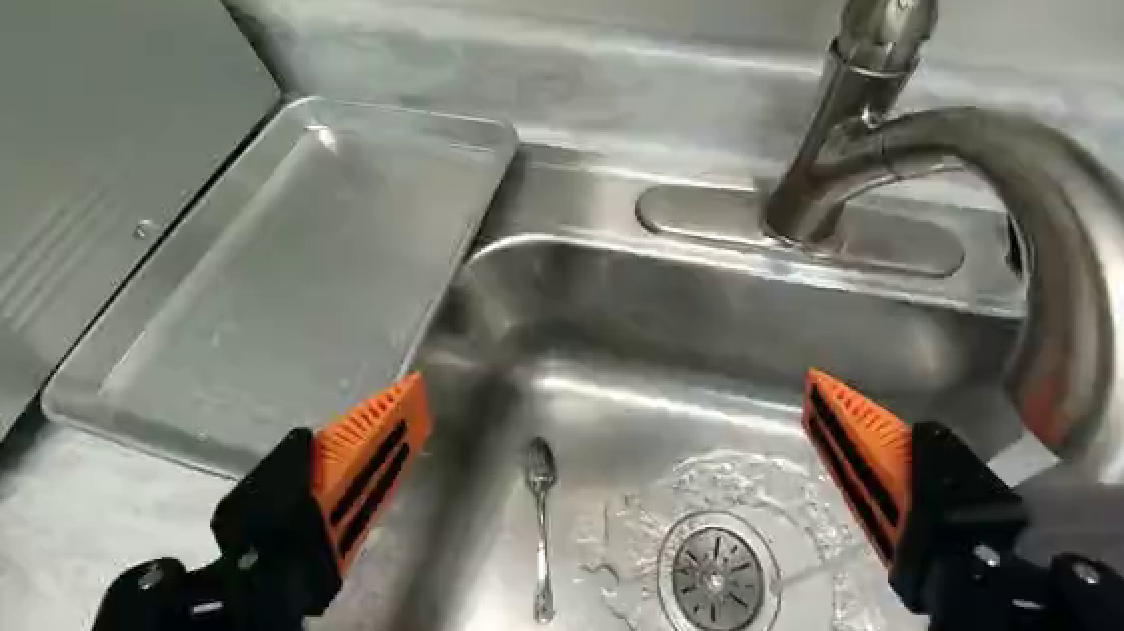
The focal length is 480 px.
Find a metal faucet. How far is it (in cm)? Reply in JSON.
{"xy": [1111, 306], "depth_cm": 13.7}
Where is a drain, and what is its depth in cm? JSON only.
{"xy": [719, 580], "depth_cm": 45.4}
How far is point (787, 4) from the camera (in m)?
0.357
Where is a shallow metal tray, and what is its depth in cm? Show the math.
Position in the image: (284, 286)
Opposite edges: (156, 455), (446, 114)
Size in the image = √((446 − 156)² + (455 − 114)²) = 448 px
True size ≈ 32.9 cm
Distance = focal length × true size ÷ size in the image = 480 × 32.9 ÷ 448 = 35.2 cm
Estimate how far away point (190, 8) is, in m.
0.353
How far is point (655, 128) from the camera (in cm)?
43.8
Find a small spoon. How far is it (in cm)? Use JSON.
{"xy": [542, 506], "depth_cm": 48.2}
